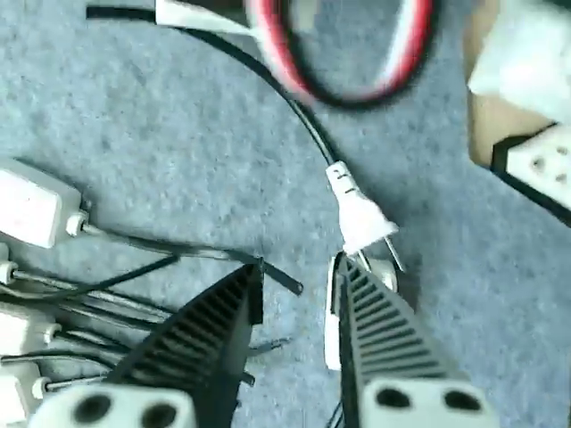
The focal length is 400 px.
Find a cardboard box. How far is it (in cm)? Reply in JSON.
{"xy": [494, 119], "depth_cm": 16.7}
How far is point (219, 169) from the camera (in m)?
0.192
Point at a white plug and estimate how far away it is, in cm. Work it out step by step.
Pixel: (40, 213)
Opposite edges: (21, 241), (48, 176)
Size in the image = sqrt((48 - 21)^2 + (241 - 176)^2) = 70 px
True size: about 3.5 cm
Distance from the camera = focal length * true size / size in the image = 400 * 3.5 / 70 = 20.0 cm
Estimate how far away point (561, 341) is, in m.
0.180
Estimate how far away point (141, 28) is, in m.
0.185
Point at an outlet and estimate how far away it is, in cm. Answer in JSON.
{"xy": [533, 162], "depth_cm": 15.9}
